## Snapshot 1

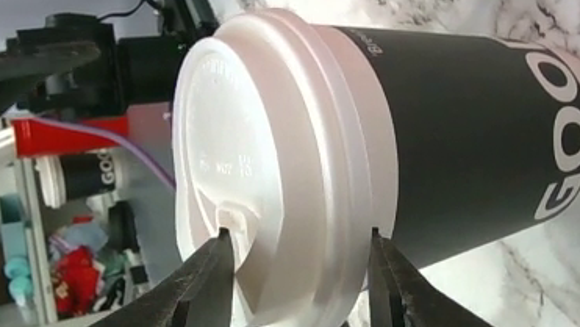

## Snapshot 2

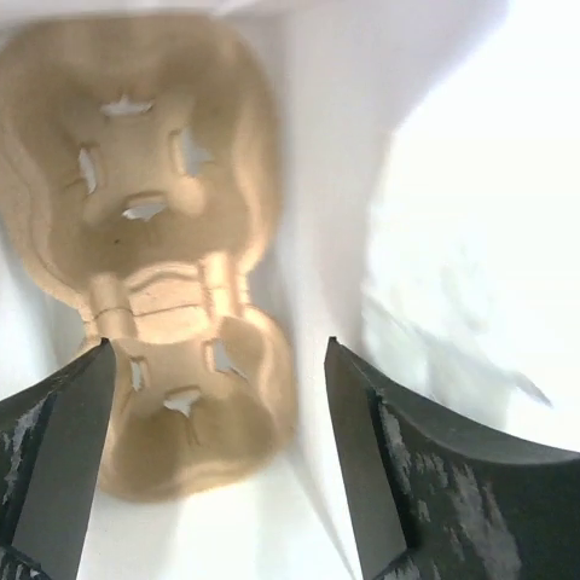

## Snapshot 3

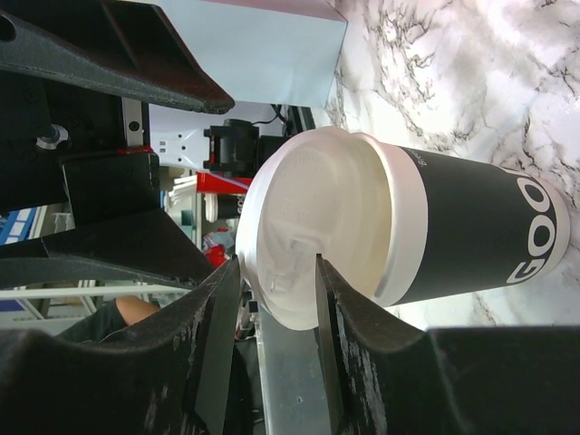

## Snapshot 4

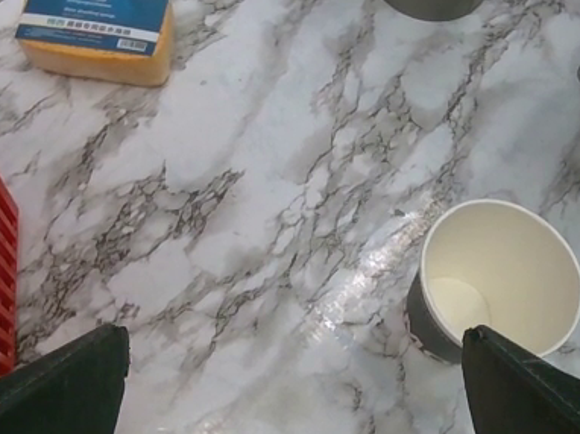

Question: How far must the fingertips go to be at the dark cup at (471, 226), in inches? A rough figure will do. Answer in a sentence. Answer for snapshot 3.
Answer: Measured from the fingertips, the dark cup at (471, 226) is 3 inches away.

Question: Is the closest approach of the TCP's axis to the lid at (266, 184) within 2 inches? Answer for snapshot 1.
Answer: Yes.

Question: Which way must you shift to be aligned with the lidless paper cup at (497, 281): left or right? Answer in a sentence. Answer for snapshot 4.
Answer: In the photo, the lidless paper cup at (497, 281) is found to the right of the gripper.

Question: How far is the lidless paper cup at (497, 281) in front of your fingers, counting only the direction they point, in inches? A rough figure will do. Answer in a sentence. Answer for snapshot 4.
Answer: Only counting the approach direction, the lidless paper cup at (497, 281) is forward of the fingertip plane by 6 inches.

